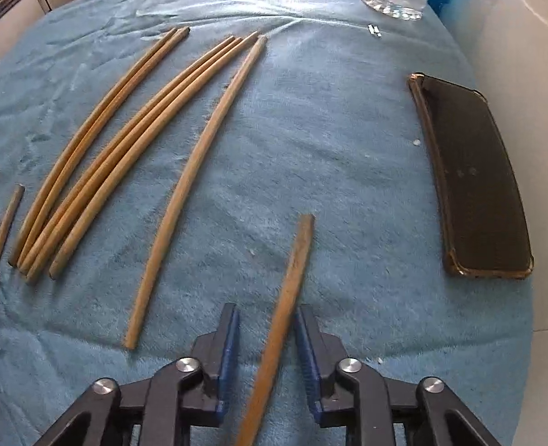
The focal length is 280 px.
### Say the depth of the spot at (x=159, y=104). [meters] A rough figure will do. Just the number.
0.17

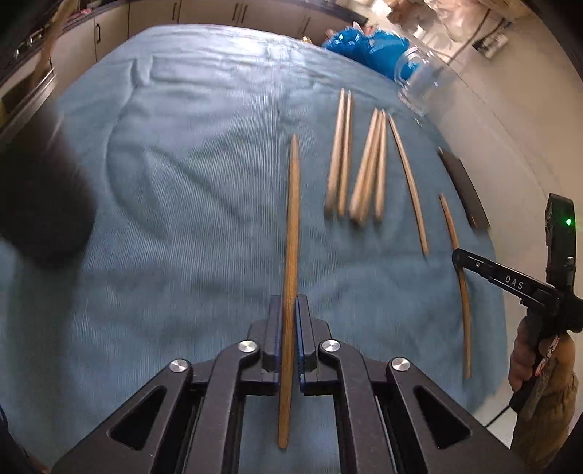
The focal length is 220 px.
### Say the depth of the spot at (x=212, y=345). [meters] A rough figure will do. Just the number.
0.11

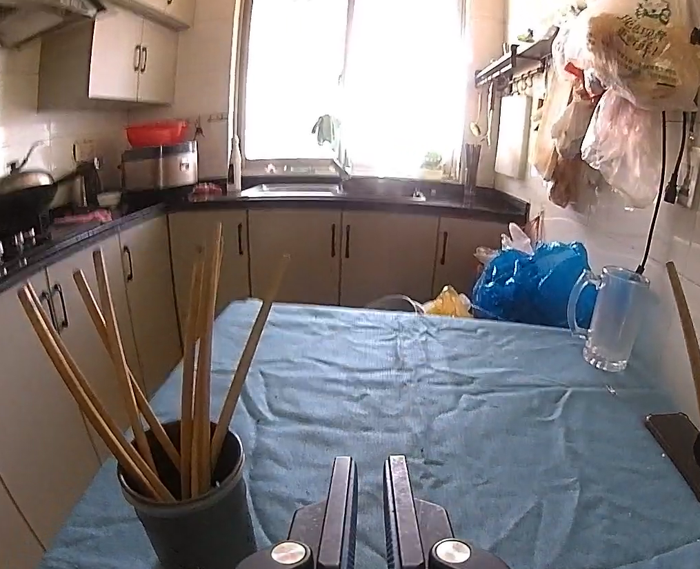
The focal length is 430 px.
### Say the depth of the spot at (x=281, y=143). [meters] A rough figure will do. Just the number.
2.18

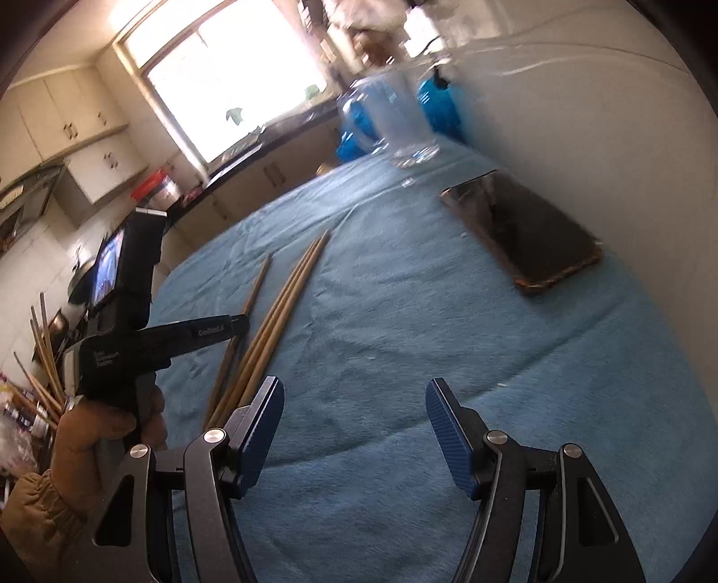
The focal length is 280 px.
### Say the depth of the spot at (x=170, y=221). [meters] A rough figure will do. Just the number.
1.38

